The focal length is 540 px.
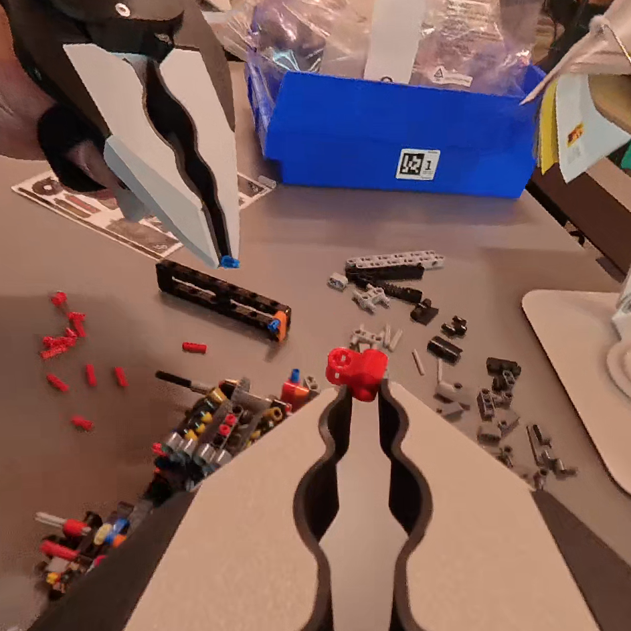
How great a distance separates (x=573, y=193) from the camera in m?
0.655

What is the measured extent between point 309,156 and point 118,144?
32.1 centimetres

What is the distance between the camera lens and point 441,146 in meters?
0.571

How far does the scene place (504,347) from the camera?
1.381 feet

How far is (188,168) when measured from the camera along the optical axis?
0.934 feet

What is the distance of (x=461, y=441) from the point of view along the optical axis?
102 mm

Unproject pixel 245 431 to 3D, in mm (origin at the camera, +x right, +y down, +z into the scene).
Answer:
(-38, 68, 298)

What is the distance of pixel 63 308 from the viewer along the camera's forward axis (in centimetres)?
40.2

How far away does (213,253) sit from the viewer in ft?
0.873

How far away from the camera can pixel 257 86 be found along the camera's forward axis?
2.046ft

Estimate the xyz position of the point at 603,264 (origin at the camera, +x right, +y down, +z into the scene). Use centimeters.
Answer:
(29.3, -4.5, 54.4)

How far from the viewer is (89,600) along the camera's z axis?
7.0 cm

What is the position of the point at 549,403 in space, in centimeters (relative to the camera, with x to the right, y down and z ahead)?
(17.3, 6.7, 37.7)
